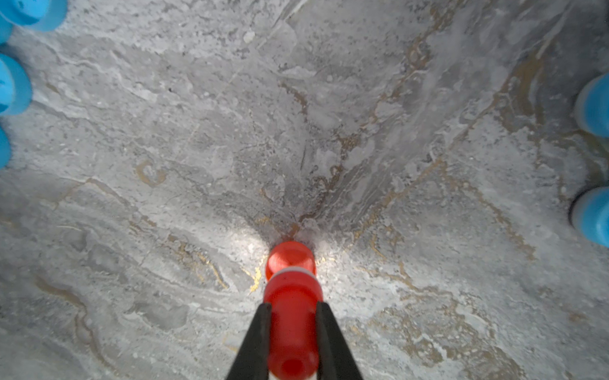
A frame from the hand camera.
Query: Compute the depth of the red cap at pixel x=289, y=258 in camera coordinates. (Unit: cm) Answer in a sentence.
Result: The red cap at pixel x=289, y=258 has a depth from the camera of 12.2 centimeters.
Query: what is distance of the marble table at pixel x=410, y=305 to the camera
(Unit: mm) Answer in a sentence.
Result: The camera is separated from the marble table at pixel x=410, y=305 by 141 millimeters.
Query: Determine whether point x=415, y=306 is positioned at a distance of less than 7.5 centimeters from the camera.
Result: no
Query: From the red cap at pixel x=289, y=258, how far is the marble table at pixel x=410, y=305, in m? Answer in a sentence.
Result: The marble table at pixel x=410, y=305 lies at a distance from the red cap at pixel x=289, y=258 of about 0.075 meters.
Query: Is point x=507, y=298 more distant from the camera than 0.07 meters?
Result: yes
